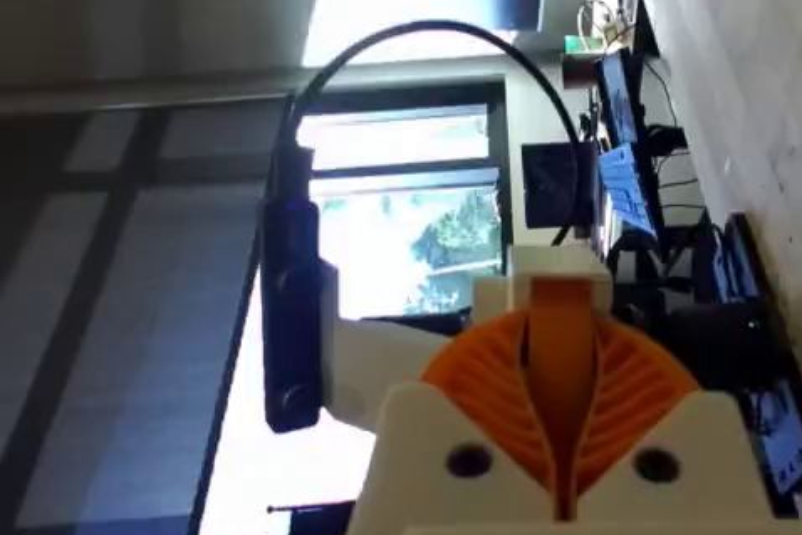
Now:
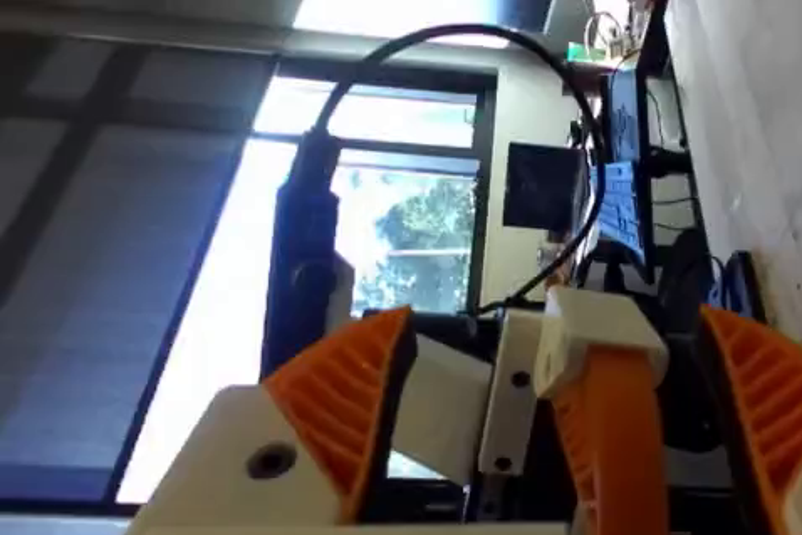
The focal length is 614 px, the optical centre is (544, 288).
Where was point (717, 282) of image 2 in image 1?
[719, 248]
